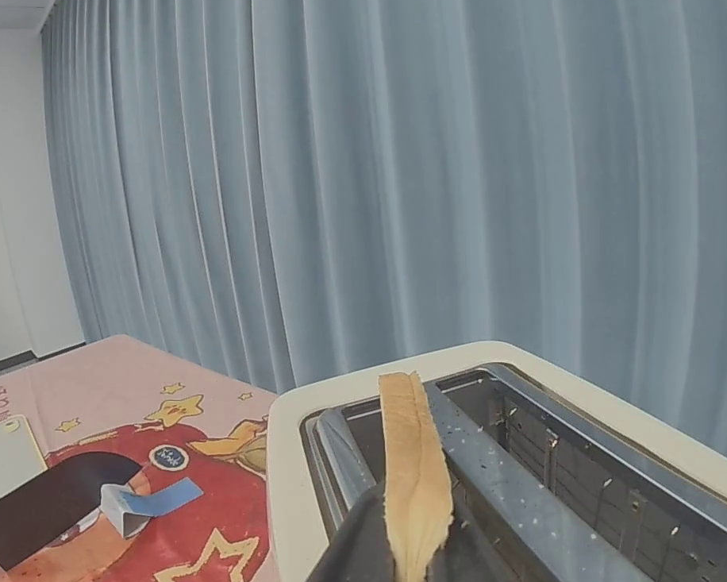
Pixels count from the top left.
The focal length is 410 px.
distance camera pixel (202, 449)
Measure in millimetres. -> 427mm
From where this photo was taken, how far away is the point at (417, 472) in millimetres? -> 86mm
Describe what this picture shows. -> A long tan piece is held in front of a cream-rimmed appliance with a dark, metallic interior, beside a table with a colourful cartoon-print cover, with long curtains in the background.
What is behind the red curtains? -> The curtains are blue-grey, not red, and what is behind them can't be seen.
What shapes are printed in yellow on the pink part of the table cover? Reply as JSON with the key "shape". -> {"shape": "stars"}
